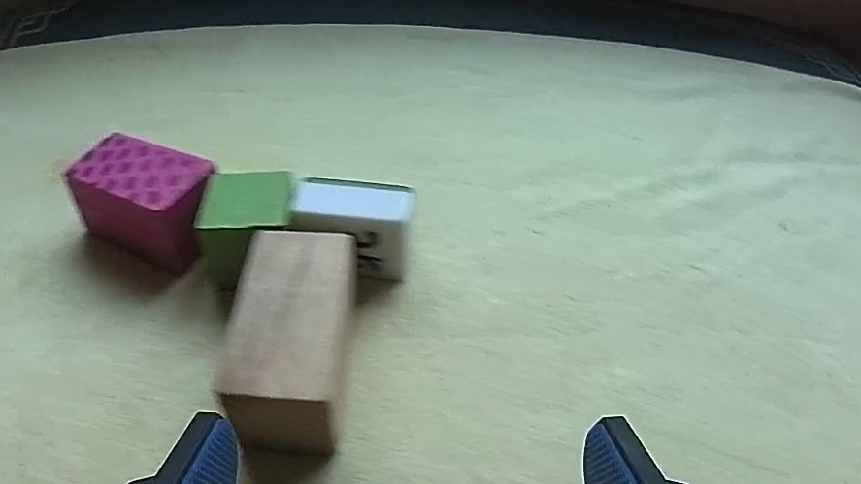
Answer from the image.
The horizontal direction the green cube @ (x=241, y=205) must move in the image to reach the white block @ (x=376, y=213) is right.
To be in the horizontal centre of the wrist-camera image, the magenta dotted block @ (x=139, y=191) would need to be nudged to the right.
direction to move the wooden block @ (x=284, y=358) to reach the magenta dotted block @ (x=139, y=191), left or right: left
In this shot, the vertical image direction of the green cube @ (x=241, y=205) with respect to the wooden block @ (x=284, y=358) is up.
